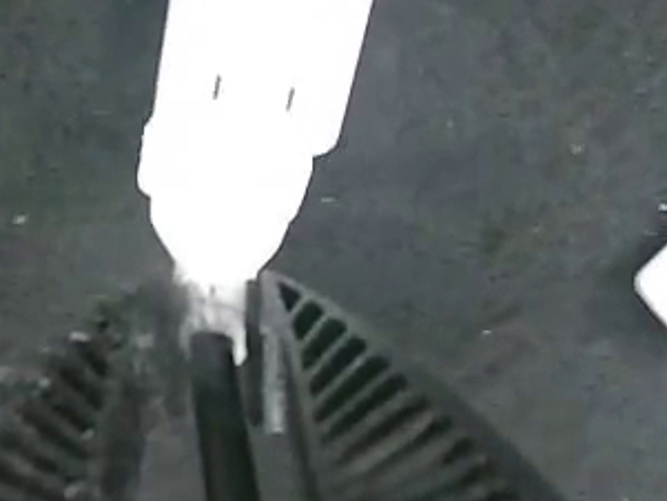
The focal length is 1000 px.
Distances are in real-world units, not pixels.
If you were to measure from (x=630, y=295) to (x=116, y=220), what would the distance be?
106 millimetres

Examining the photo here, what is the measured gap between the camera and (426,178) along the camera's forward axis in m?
0.19

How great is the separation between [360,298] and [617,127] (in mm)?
60

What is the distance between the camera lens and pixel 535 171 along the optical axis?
19.4 centimetres

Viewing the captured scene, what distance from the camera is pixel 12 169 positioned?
18.2cm

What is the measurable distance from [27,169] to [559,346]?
0.12 m

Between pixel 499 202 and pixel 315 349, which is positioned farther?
pixel 499 202

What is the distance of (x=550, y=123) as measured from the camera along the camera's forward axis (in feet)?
0.62

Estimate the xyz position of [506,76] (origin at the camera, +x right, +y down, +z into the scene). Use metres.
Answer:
(0.031, -0.032, 0.183)

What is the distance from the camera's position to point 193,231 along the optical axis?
0.465ft

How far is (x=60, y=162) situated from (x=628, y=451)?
0.463ft

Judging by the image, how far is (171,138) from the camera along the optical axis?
0.15 meters

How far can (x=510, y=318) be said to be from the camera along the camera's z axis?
0.21 metres

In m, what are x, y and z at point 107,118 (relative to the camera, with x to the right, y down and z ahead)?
(-0.041, -0.024, 0.179)

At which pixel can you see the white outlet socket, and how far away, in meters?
[262, 34], 0.148 meters

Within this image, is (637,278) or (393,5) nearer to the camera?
(393,5)

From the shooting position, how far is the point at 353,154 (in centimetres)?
18.8

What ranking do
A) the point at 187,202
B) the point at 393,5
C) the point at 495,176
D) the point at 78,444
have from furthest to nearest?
the point at 495,176 > the point at 393,5 > the point at 187,202 > the point at 78,444
